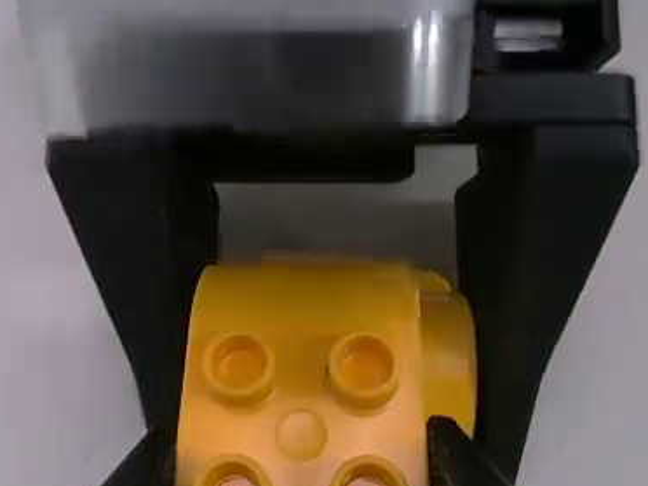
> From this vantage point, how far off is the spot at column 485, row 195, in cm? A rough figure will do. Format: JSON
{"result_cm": 15}
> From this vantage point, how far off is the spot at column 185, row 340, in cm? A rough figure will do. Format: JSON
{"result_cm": 13}
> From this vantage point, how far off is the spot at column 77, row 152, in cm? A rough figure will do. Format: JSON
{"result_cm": 12}
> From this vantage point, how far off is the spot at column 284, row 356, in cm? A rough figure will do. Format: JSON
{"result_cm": 9}
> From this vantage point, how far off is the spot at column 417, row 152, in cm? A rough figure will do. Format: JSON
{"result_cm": 21}
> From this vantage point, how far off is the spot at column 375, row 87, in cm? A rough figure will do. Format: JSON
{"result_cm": 6}
